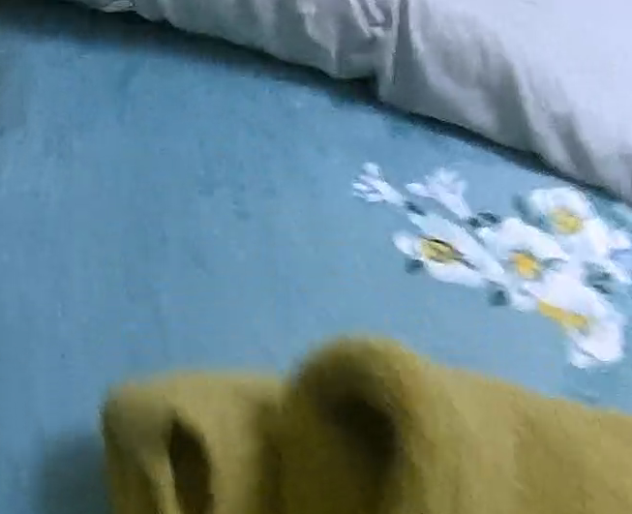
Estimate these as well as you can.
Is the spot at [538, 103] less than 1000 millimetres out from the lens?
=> Yes.
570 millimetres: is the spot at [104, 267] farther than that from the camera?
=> No.
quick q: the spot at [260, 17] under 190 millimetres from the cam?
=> No.
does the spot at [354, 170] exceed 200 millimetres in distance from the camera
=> Yes.
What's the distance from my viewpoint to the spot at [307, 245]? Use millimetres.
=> Approx. 326 millimetres.
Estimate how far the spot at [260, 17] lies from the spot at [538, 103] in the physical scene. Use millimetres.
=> Approx. 200 millimetres.
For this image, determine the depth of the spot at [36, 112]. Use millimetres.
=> Approx. 294 millimetres.
